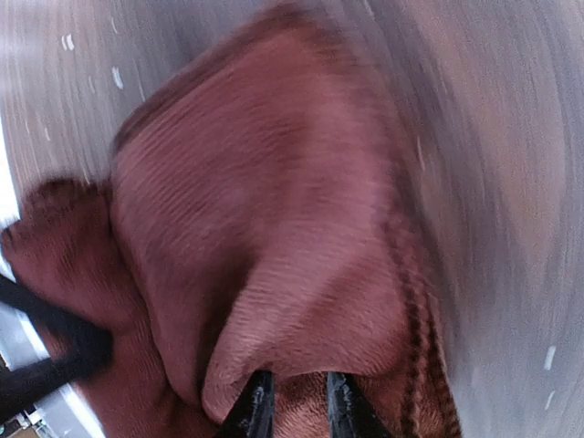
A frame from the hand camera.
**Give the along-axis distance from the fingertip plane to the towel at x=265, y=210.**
1.3 centimetres

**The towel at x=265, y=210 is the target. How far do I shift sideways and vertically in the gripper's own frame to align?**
1.0 centimetres to the left; 5.6 centimetres up

